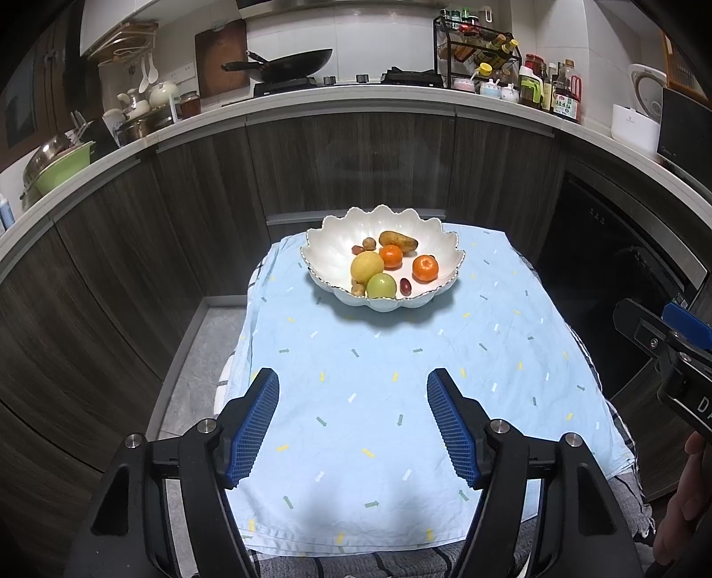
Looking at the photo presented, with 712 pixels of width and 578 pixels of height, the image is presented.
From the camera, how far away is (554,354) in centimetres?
34.1

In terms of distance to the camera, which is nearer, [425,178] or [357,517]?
[357,517]

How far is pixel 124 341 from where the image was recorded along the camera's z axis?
1.962 feet

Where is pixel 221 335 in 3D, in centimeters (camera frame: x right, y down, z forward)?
(-54.9, 13.8, 105.2)

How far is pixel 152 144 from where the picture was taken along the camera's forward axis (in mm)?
595

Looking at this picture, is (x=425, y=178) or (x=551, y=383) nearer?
(x=551, y=383)

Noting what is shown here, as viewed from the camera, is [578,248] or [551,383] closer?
[551,383]

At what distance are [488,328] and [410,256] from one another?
0.698 feet

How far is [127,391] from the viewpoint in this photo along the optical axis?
584 millimetres

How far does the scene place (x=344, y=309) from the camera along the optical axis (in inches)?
17.48

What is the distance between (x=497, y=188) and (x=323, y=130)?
0.56 metres

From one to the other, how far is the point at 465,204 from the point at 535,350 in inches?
23.12

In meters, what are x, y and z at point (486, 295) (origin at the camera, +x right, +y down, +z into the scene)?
(0.241, -0.013, 0.452)

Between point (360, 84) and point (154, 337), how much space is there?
1.01m

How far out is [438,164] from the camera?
70.3cm

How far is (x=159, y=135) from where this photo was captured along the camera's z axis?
0.58 meters

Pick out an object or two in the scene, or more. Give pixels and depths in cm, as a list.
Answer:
- light blue cloth (378, 391): 33.7 cm
- brownish oblong fruit (398, 241): 50.4 cm
- white scalloped bowl (332, 249): 53.0 cm
- green fruit (382, 285): 41.9 cm
- yellow fruit (367, 266): 44.3 cm

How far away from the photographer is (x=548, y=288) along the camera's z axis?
81.5 centimetres
